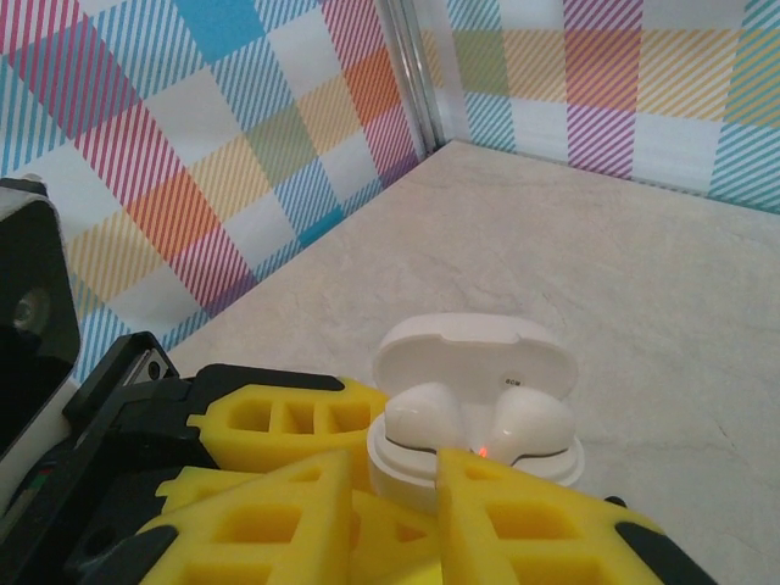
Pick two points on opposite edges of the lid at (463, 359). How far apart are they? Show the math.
Actual span ≈ 4.3 cm
Edges: (375, 359), (573, 359)
Span in pixels = 573 - 375 = 198 px
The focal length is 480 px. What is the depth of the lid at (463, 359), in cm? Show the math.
Distance = focal length × actual span / span in pixels = 480 × 4.3 / 198 = 10.4 cm
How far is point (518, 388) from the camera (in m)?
0.100
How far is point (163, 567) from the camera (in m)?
0.055
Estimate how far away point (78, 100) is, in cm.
49.6
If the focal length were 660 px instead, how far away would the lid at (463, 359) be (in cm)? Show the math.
Distance = focal length × actual span / span in pixels = 660 × 4.3 / 198 = 14.3 cm
